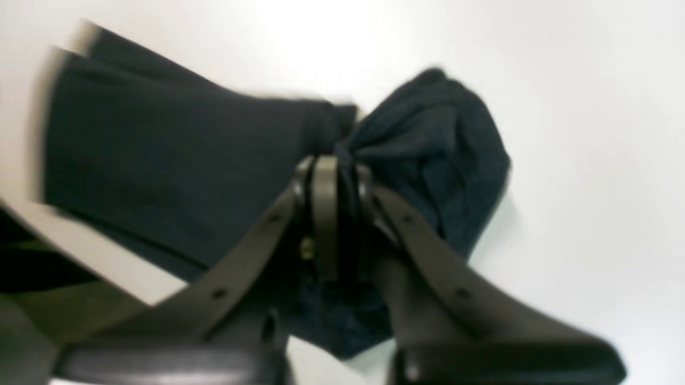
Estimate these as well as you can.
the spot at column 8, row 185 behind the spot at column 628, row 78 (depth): 7.1 cm
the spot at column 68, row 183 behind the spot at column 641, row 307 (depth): 3.0 cm
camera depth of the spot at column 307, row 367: 20.8 cm
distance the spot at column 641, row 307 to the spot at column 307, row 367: 21.6 cm
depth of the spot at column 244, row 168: 18.6 cm
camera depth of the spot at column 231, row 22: 21.0 cm
